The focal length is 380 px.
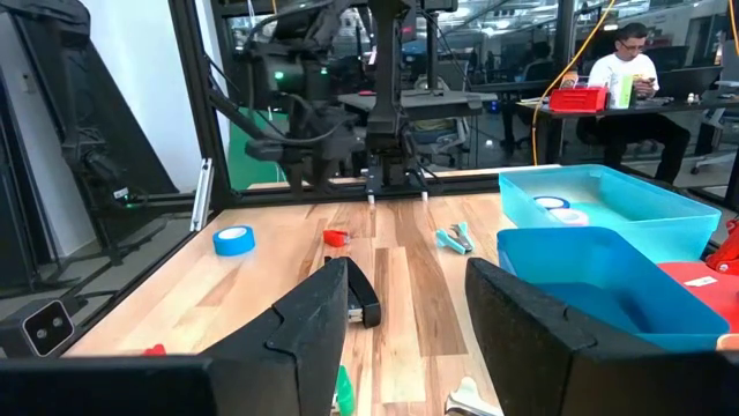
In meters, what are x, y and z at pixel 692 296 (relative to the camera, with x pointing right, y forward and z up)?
(0.242, 0.285, -0.067)

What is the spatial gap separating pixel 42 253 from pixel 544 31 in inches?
160.80

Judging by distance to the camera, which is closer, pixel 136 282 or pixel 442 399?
pixel 442 399

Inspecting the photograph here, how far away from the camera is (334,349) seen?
0.284ft

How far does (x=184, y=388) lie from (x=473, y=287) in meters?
0.08

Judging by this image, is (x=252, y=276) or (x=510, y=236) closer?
(x=510, y=236)

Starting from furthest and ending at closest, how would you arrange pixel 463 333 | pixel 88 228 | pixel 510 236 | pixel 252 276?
pixel 88 228, pixel 252 276, pixel 510 236, pixel 463 333

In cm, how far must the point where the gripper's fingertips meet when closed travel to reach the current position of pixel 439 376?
24.6

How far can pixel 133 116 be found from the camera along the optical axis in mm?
2639

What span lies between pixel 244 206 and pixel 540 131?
249.7 centimetres

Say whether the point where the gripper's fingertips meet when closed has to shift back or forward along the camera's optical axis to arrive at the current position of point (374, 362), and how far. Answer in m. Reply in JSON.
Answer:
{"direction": "forward", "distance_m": 0.229}

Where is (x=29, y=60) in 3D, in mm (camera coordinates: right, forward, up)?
(-1748, 1859, 745)

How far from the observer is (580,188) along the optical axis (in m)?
0.67

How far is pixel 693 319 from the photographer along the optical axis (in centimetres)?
28.4

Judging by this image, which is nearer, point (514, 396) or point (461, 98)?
point (514, 396)

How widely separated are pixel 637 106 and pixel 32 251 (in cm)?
354.6

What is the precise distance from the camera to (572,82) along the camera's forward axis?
234.3cm

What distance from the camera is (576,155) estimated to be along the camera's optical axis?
10.278 feet

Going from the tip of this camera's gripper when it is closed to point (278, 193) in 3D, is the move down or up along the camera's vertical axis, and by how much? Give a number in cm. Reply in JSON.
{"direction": "up", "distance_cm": 5.3}

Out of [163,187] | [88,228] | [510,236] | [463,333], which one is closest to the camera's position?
[463,333]

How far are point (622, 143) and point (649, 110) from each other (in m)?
0.67

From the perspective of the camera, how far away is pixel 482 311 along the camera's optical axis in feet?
0.30

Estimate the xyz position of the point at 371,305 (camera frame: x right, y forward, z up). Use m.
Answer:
(-0.006, 0.378, -0.097)

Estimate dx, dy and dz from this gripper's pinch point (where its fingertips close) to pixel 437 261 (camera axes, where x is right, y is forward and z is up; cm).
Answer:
(7.0, 39.8, -5.2)

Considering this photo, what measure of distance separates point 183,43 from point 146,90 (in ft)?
8.33

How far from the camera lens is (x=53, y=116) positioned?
205.9cm

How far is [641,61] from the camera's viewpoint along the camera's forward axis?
2235 mm
